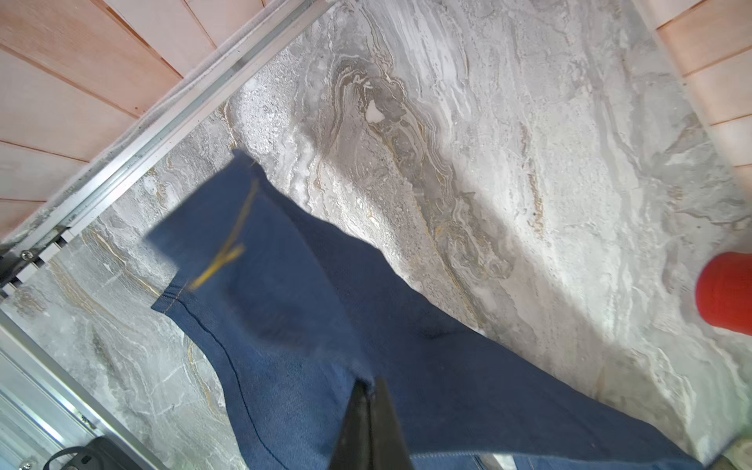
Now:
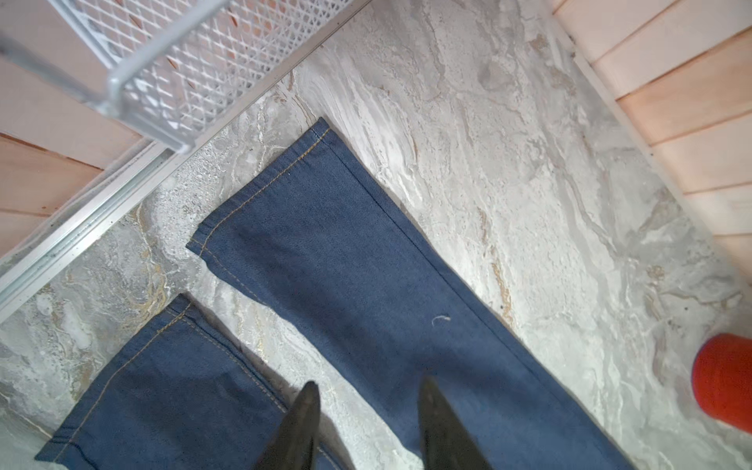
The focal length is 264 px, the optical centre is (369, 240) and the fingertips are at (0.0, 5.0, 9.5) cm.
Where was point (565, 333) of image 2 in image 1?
[588, 241]
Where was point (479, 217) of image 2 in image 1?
[521, 132]
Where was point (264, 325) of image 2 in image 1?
[331, 215]
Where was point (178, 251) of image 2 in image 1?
[259, 146]
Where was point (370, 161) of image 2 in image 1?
[426, 73]
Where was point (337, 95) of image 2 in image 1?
[399, 8]
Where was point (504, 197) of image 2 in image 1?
[544, 114]
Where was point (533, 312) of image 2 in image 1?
[561, 221]
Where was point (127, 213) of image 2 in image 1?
[216, 109]
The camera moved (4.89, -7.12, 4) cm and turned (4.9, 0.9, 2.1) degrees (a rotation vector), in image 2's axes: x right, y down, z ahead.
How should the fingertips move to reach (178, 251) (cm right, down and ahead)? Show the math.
Same point in image 1: (259, 146)
Lens distortion: small, but non-square pixels can throw off triangulation
Estimated depth: about 23.1 cm
Right of the camera = (x - centre x) * depth / focal length = (178 - 369) * 23.1 / 264 = -16.7 cm
Down from the camera = (y - centre y) * depth / focal length = (251 - 240) * 23.1 / 264 = 1.0 cm
Offset = (right, down, depth) - fingertips = (-16.7, 1.0, 23.1) - (0.0, 5.0, 9.5) = (-16.7, -4.0, 13.6) cm
Would the fingertips close on that exact spot? no
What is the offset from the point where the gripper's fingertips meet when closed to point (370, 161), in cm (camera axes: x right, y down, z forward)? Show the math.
Same point in image 1: (426, 73)
Lens distortion: small, but non-square pixels can throw off triangulation
Estimated depth: about 25.0 cm
Right of the camera: about 0.1 cm
Down from the camera: about -7.0 cm
Offset = (right, down, depth) - fingertips = (0.1, -7.0, 25.0) - (0.0, 5.0, 9.5) = (0.1, -12.0, 15.5) cm
Would the fingertips close on that exact spot? no
